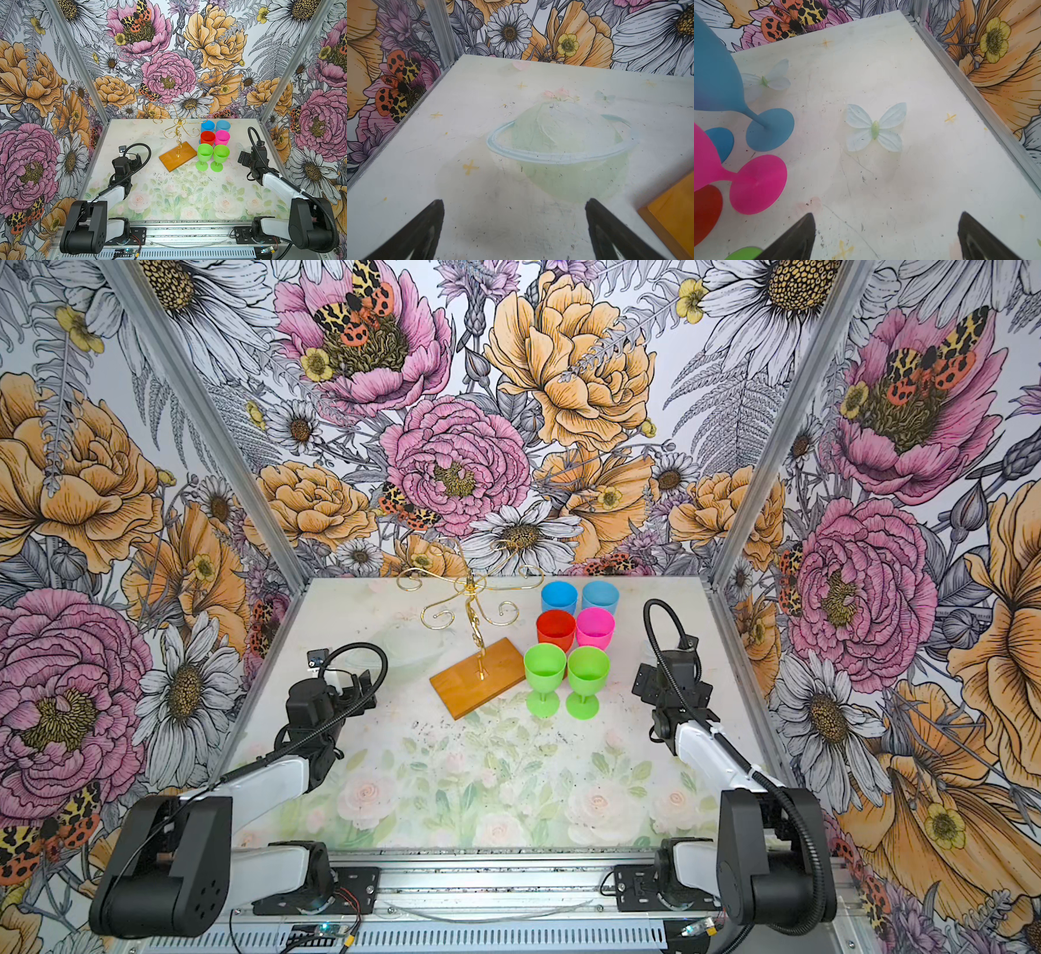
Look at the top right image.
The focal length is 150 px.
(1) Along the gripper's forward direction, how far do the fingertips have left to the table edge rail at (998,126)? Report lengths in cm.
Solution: 17.2 cm.
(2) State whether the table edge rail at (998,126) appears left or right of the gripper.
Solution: Right.
